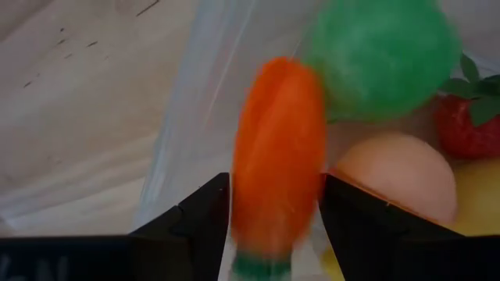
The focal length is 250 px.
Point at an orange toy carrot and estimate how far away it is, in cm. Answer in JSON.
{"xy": [278, 156], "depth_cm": 8.1}
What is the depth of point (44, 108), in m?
0.166
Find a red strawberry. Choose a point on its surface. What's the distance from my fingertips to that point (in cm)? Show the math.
Where the fingertips would meet: pixel (275, 187), depth ~ 11.0 cm
Red strawberry: pixel (467, 124), depth ~ 10.4 cm
Forward = object depth - fingertip depth = 10.4 - 11.0 = -0.6 cm
Right of the fingertips ~ 8.0 cm
Down from the fingertips ~ -2.7 cm
Straight-line distance = sqrt(forward**2 + right**2 + down**2) = sqrt((-0.6)**2 + 8.0**2 + (-2.7)**2) = 8.5 cm
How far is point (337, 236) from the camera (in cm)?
8.7
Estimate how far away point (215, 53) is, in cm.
13.1
